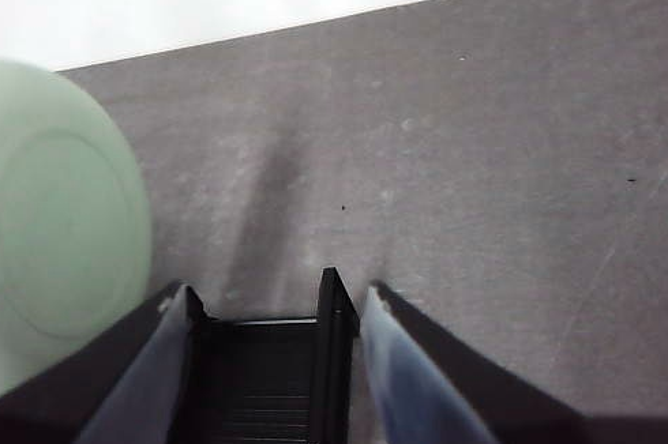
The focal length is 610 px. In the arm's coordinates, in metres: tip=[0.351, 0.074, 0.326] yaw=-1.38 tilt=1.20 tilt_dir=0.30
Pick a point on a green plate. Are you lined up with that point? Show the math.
Green plate: pixel (7, 200)
Going straight down, the gripper lands: below the image
Offset right in the image ≈ -0.157 m
Offset up in the image ≈ 0.134 m
Image right, in the arm's axes = (cos(yaw), sin(yaw)) = (cos(-1.38), sin(-1.38)) = (0.190, -0.982)
Image up, in the arm's axes = (-sin(yaw), cos(yaw)) = (0.982, 0.190)
Move = offset right · image right + offset up · image up = -0.157 · (0.190, -0.982) + 0.134 · (0.982, 0.190) = (0.102, 0.180) m
Goal = tip + move = (0.351, 0.074) + (0.102, 0.180) = (0.453, 0.254) m
Distance to move = √(0.102² + 0.180²) = 0.207 m
Lined up (within 0.02 m)? 0.207 ≥ 0.02, so no
